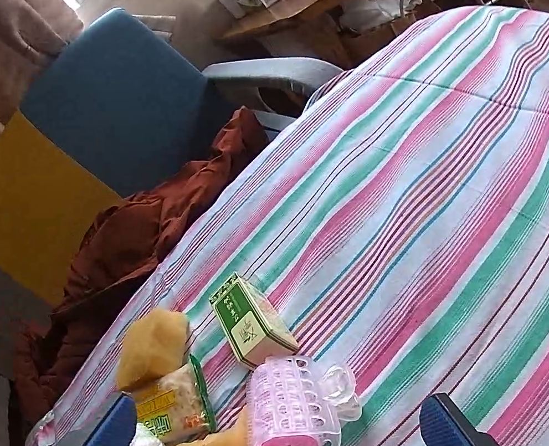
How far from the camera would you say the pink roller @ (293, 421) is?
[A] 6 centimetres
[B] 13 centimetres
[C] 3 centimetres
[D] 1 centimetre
B
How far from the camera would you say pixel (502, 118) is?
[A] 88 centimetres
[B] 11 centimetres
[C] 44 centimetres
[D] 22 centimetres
D
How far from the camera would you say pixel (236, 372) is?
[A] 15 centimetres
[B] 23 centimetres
B
